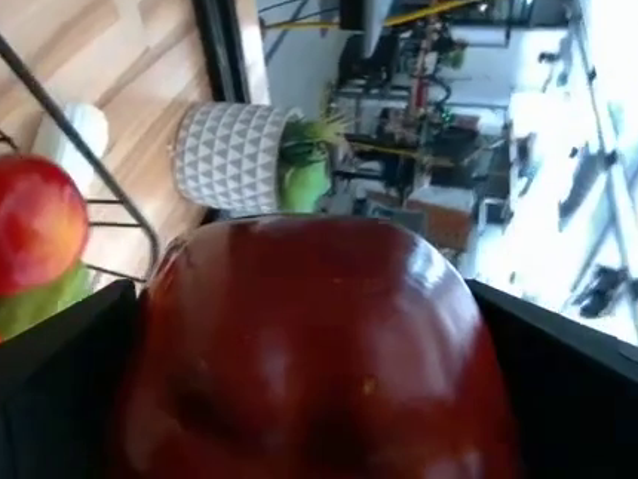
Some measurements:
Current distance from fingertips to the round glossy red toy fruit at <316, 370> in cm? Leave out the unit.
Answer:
4.3
